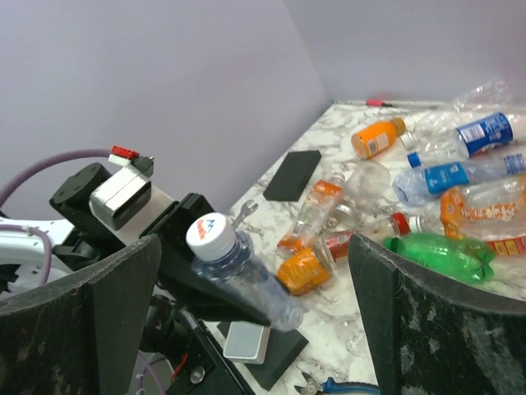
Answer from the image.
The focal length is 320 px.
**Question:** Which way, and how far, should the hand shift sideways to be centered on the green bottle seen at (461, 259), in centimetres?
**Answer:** right by 27.1

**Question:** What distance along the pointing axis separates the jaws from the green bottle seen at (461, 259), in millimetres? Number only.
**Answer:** 134

